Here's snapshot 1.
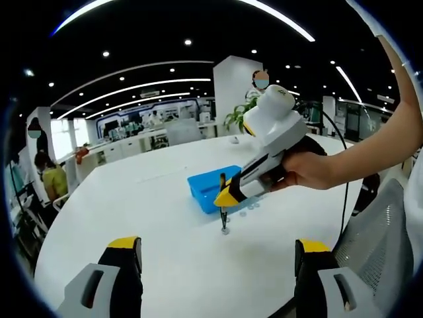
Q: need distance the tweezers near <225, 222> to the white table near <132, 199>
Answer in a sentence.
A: The white table near <132, 199> lies at a distance from the tweezers near <225, 222> of about 0.329 m.
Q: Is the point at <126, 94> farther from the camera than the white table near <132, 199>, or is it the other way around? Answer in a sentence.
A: In terms of distance to the camera, between the point at <126, 94> and the white table near <132, 199> the larger belongs to the point at <126, 94>.
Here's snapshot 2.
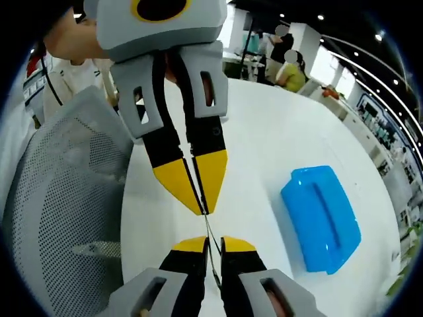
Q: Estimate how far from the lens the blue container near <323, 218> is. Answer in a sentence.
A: The camera sees the blue container near <323, 218> at a depth of 0.187 m.
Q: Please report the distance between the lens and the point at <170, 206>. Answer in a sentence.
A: The range from the camera to the point at <170, 206> is 0.181 m.
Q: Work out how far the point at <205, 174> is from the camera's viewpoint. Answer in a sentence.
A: The distance between the lens and the point at <205, 174> is 0.092 m.
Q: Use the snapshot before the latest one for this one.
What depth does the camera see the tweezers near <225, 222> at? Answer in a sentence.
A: Relative to the camera, the tweezers near <225, 222> sits at a depth of 0.256 m.
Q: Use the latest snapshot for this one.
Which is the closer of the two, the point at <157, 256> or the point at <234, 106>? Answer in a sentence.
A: Weighing the point at <157, 256> against the point at <234, 106> for camera distance, the nearer is the point at <157, 256>.
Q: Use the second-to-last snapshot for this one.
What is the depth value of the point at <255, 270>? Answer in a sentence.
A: The range from the camera to the point at <255, 270> is 0.177 m.
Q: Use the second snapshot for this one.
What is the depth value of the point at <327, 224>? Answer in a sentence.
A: The estimated depth of the point at <327, 224> from the camera is 0.179 m.
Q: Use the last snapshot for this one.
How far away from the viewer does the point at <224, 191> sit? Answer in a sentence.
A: Measured from the camera, the point at <224, 191> is 0.207 m away.
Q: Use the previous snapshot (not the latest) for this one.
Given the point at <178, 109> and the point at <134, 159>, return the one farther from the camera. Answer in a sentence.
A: Given the point at <178, 109> and the point at <134, 159>, the farther one from the lens is the point at <178, 109>.
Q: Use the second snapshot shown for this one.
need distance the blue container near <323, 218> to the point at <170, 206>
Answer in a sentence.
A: The 3D distance between the blue container near <323, 218> and the point at <170, 206> comes to 0.266 m.
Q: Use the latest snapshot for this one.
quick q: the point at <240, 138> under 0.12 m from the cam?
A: No.
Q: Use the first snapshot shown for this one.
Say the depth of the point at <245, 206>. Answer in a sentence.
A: The distance between the lens and the point at <245, 206> is 0.337 m.
